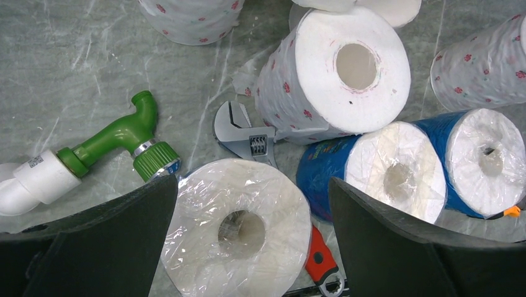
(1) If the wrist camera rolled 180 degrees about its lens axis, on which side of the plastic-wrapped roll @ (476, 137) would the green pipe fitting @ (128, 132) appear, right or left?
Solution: right
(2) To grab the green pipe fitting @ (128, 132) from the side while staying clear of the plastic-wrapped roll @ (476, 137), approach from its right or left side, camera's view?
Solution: left
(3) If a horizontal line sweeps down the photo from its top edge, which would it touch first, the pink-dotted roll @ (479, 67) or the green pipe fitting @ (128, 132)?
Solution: the pink-dotted roll
